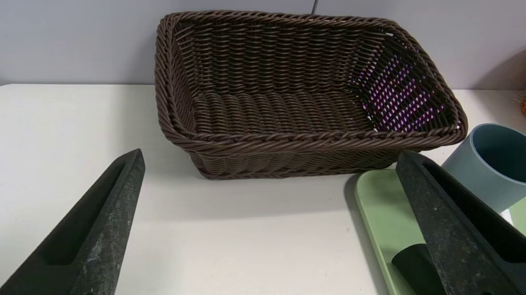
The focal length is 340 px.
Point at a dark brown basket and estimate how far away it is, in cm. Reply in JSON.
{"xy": [300, 95], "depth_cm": 45.7}
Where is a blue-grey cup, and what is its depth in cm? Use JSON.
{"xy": [496, 153], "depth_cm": 33.1}
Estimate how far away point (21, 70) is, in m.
0.418
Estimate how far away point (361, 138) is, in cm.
30.0
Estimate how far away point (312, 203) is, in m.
0.366
